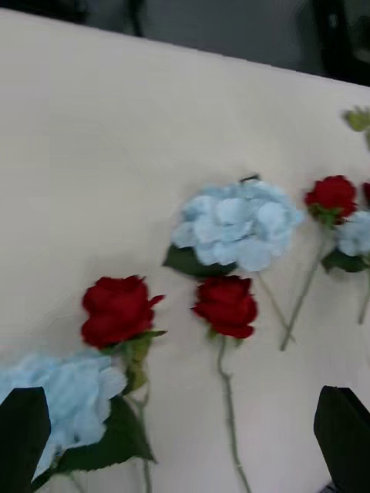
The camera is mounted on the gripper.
<question>Swinging the camera to the left, is the bloom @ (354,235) lost from view earlier or later than the middle of the current shot?</question>
<answer>Earlier.</answer>
<question>Keeping the bloom visible while masking the blue flower @ (250,225), from which side of the image should a card slide in: right or left?</question>
<answer>Left.</answer>
<question>If the picture stays fixed, which way must the frame move to put the blue flower @ (250,225) in the centre, left or right?</question>
<answer>Right.</answer>
<question>Suppose the picture is drawn on a screen starting at its top row. Which shows up first, the red flower @ (231,305) or the blue flower @ (250,225)?</question>
<answer>The blue flower.</answer>
